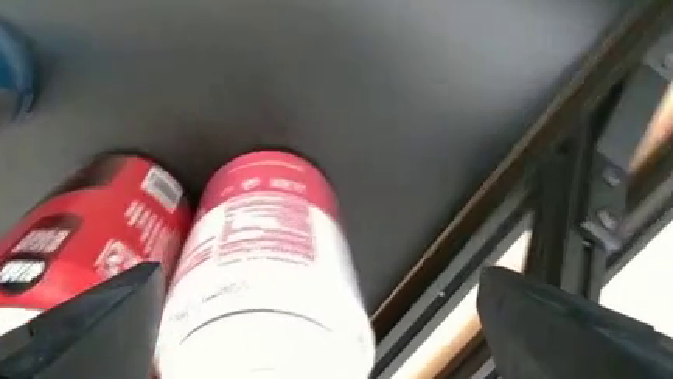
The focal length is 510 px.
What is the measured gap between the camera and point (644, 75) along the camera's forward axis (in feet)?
0.726

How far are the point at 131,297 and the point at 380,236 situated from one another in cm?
19.3

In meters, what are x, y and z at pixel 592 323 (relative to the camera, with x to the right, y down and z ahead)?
(0.038, 0.020, 0.081)

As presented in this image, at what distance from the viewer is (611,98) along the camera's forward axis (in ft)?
0.734

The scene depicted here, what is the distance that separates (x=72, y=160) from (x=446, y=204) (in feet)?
0.615

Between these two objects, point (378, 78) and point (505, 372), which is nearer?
point (505, 372)

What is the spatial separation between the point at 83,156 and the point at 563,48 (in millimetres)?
229

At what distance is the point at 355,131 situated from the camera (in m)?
0.243

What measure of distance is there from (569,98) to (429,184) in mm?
73

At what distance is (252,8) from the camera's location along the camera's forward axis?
21.6 centimetres

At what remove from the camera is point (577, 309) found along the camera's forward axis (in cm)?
8.6

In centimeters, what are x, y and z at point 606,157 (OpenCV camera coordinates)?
(10.6, -1.3, 21.3)

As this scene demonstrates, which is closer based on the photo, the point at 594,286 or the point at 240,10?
the point at 594,286

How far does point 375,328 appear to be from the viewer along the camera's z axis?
0.925 ft

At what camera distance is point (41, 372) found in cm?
5.6

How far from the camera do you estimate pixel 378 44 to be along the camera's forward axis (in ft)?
0.751

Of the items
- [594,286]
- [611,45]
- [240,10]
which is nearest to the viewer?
[594,286]
